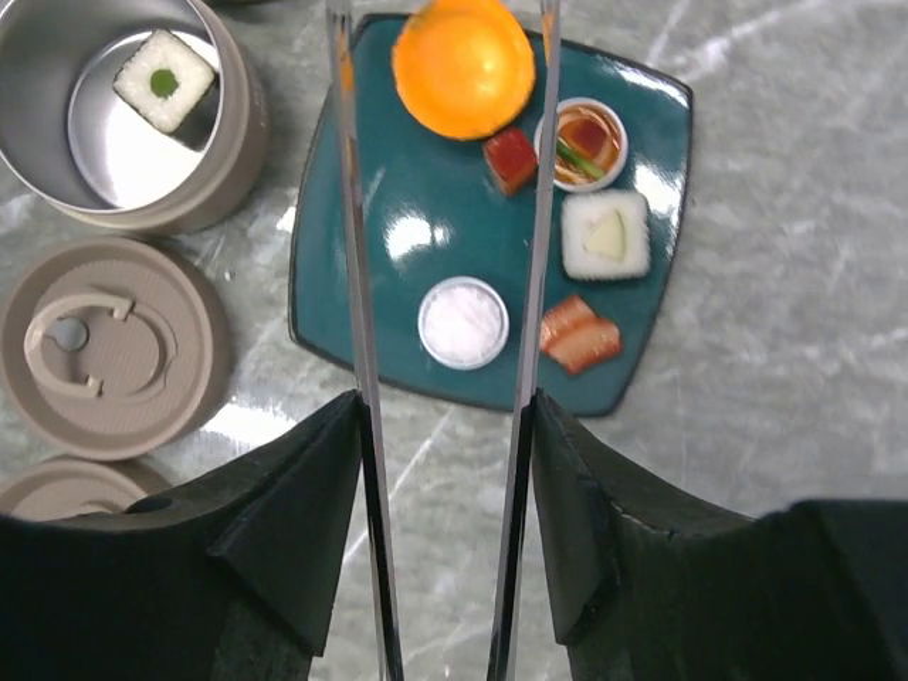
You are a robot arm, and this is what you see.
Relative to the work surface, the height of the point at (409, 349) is 1.8 cm.
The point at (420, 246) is 1.5 cm above the work surface.
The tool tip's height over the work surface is 14.9 cm.
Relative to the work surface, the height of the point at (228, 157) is 4.4 cm.
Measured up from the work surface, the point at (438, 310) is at 3.5 cm.
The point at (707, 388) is 0.0 cm above the work surface.
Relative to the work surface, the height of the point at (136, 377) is 1.7 cm.
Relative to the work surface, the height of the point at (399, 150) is 1.6 cm.
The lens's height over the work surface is 29.8 cm.
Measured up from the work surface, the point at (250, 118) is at 3.9 cm.
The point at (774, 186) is 0.0 cm above the work surface.
